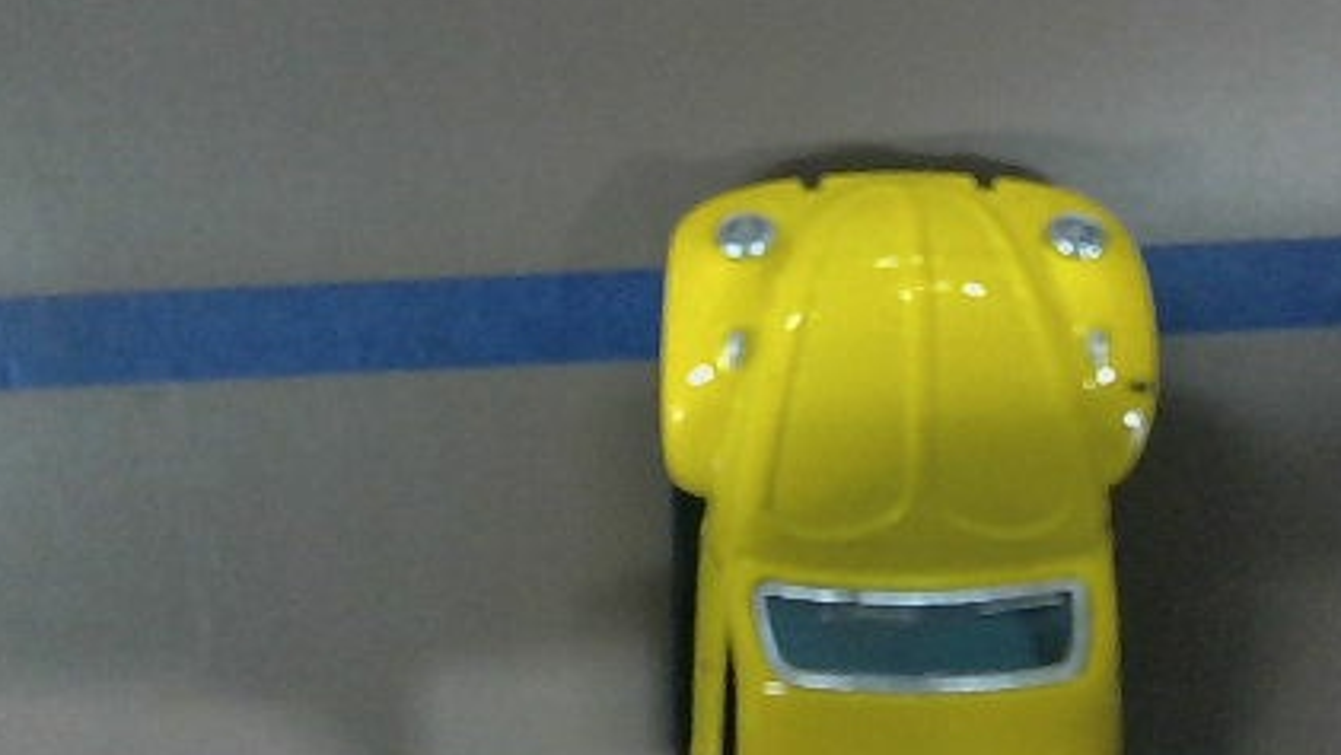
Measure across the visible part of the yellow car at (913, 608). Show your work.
True size ≈ 4.1 cm
Endpoints: (695, 608), (1113, 608)
Size in the image = 1113 - 695 = 418 px
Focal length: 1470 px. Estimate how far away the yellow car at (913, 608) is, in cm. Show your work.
Depth = focal length · true size / size in the image = 1470 · 4.1 / 418 = 14.4 cm
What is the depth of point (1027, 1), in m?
0.158
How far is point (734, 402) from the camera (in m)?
0.142
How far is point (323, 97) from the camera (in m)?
0.157
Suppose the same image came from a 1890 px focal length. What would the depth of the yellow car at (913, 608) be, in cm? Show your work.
Depth = focal length · true size / size in the image = 1890 · 4.1 / 418 = 18.5 cm
